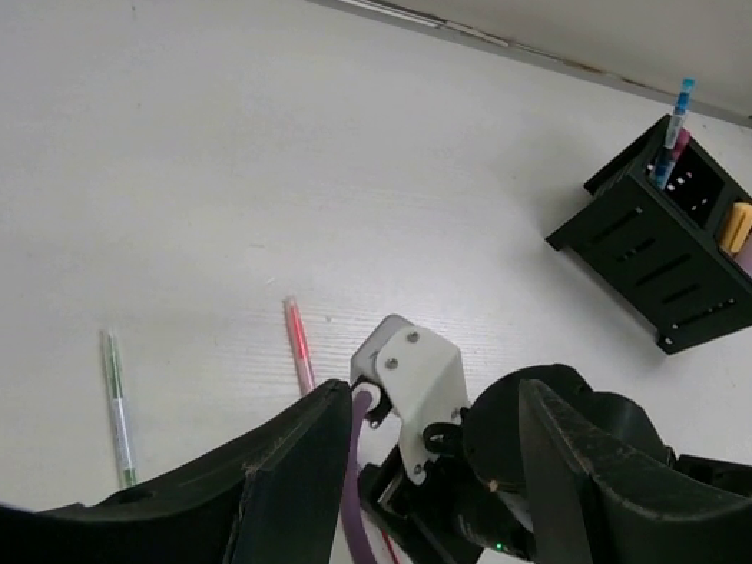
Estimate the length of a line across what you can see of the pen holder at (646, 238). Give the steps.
Actual size ≈ 14.8 cm
Opposite edges: (628, 301), (740, 189)
Size in the image = √((740 − 628)² + (301 − 189)²) = 158 px
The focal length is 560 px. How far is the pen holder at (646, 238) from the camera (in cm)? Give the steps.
Distance from the camera = focal length × actual size ÷ size in the image = 560 × 14.8 ÷ 158 = 52.5 cm
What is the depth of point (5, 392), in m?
0.352
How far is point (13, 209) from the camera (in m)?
0.385
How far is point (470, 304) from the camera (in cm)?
52.1
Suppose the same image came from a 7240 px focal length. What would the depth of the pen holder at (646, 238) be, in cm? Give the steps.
Distance from the camera = focal length × actual size ÷ size in the image = 7240 × 14.8 ÷ 158 = 678.2 cm
